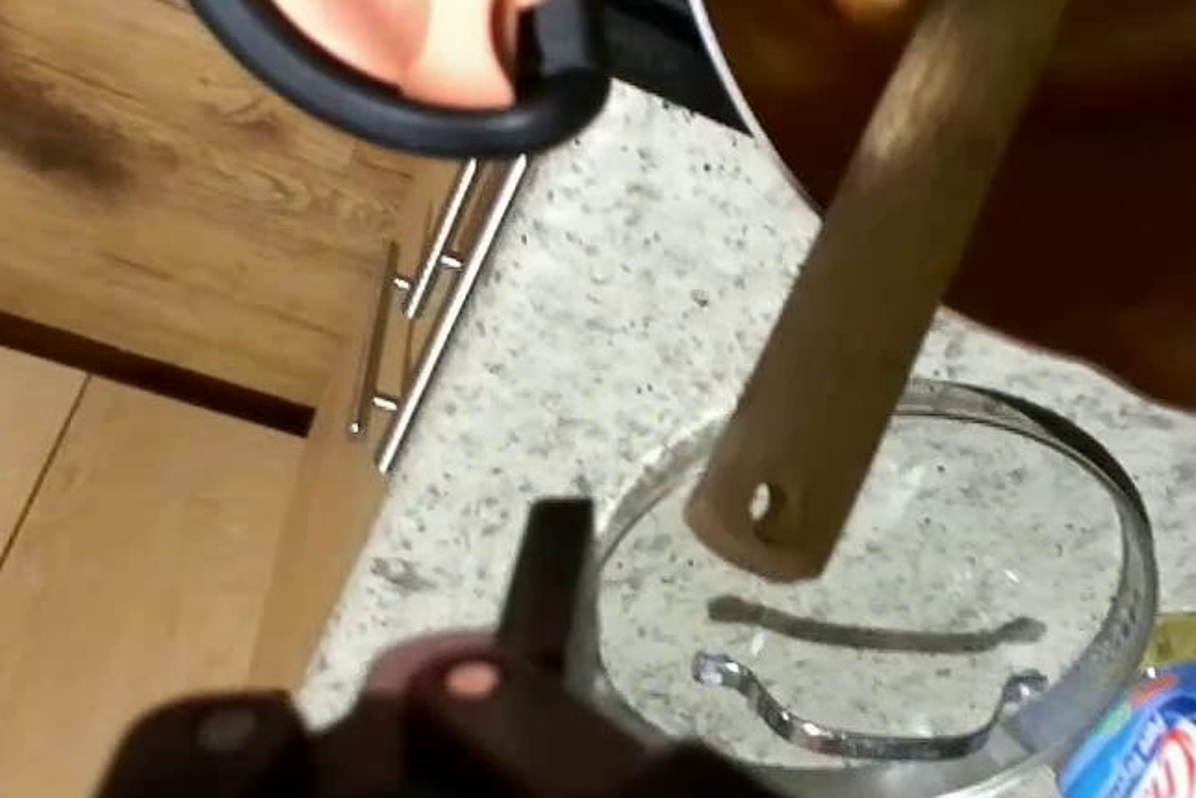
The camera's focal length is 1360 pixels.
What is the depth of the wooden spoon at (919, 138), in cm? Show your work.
Actual size ≈ 2.3 cm
Opposite edges: (869, 116), (994, 173)
Apparent size = √((994 − 869)² + (173 − 116)²) = 137 px
Distance from the camera = focal length × actual size / apparent size = 1360 × 2.3 / 137 = 22.8 cm
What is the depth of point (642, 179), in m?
0.431
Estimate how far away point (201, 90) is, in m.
1.297
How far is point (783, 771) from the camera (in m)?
0.595
